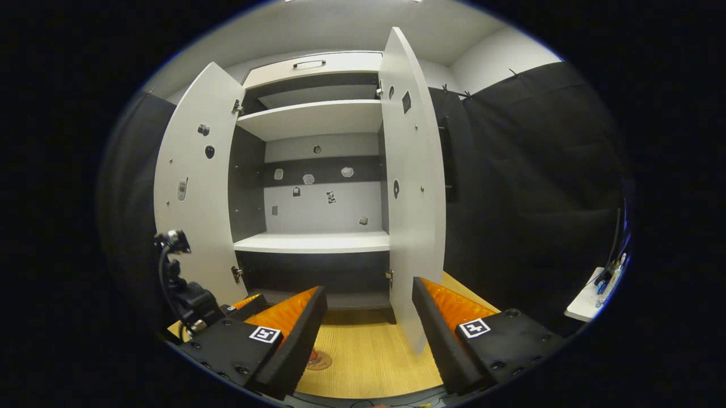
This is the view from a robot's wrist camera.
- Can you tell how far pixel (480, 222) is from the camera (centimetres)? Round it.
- 86 cm
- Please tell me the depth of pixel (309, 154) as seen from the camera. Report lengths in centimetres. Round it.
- 65 cm
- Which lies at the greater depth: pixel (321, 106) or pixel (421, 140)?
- Pixel (321, 106)
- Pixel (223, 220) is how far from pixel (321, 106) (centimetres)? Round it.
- 43 cm
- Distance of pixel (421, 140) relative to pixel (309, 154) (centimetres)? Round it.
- 54 cm
